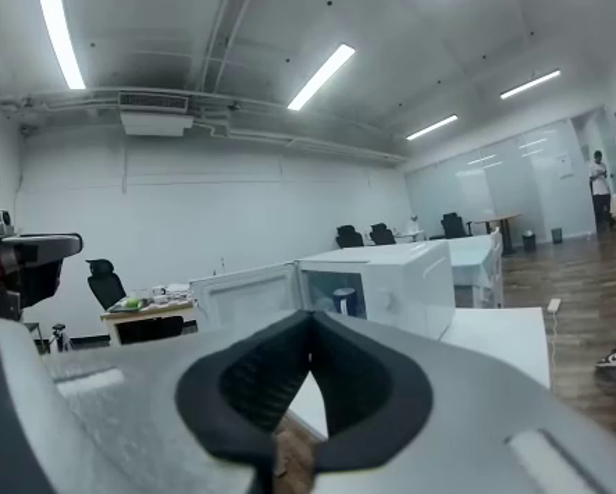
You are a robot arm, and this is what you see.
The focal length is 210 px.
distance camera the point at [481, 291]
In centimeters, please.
115.2 cm, roughly.

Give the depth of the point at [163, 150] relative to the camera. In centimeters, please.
275.6 cm from the camera.

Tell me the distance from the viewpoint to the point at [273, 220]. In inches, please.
Estimated at 150.0 in.

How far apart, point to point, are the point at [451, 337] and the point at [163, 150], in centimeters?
Looks like 394.9 cm.

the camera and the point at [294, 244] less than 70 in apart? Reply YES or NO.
NO

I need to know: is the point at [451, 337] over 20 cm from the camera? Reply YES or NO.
YES

